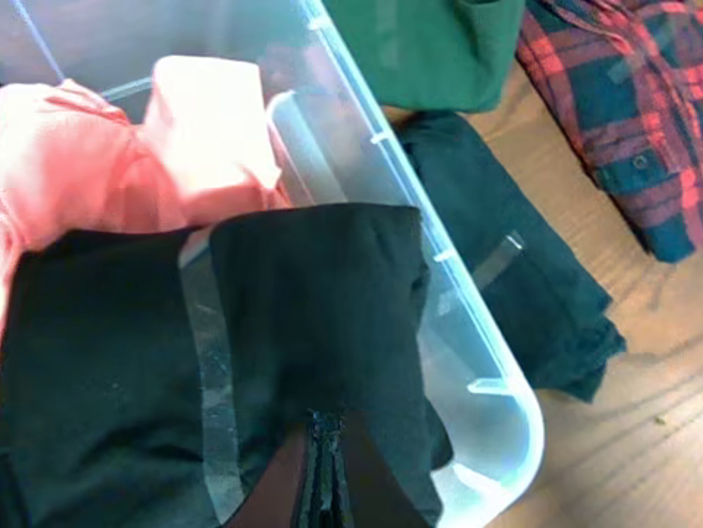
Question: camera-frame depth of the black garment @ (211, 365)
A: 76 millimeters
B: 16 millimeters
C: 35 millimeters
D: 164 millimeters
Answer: D

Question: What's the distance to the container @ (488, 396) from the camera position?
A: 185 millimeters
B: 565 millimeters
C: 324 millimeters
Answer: A

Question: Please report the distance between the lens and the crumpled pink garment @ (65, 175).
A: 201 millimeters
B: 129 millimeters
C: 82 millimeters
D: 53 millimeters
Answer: A

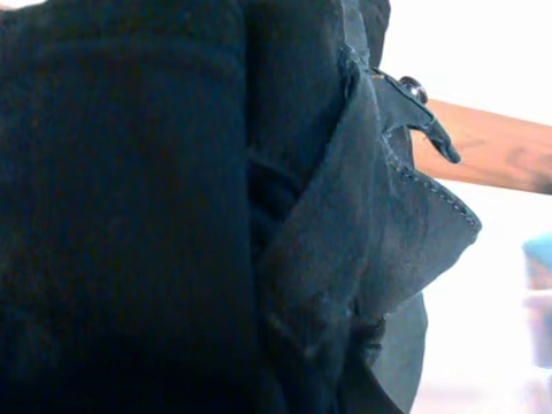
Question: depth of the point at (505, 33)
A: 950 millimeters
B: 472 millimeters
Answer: B

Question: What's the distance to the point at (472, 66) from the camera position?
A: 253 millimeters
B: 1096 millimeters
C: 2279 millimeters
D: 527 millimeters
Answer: D

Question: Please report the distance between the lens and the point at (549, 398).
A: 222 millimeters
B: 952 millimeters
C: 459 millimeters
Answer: C

